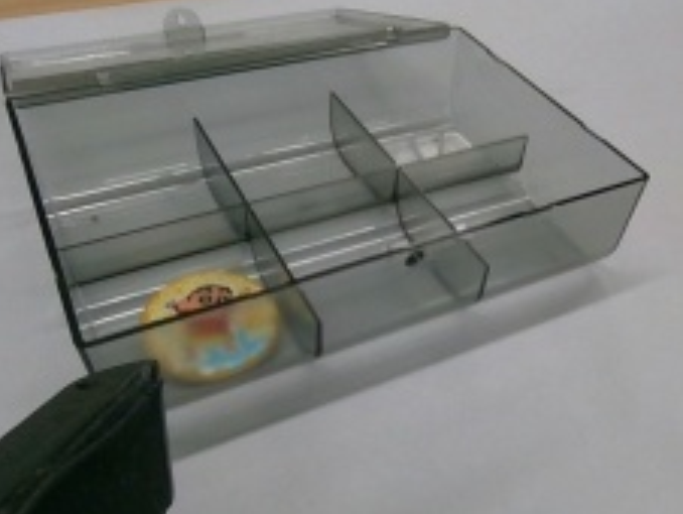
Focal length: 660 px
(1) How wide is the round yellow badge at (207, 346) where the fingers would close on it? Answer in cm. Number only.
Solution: 3.6
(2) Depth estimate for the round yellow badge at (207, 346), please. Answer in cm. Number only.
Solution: 18.2
